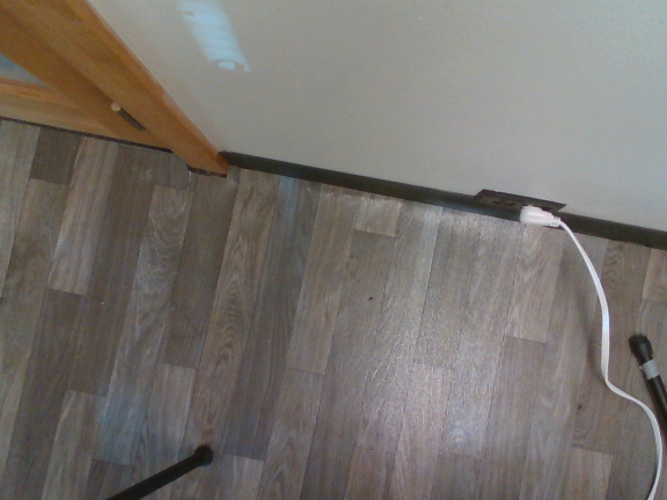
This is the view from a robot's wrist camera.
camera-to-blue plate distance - no blue plate in this image
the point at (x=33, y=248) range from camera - 1.25 meters
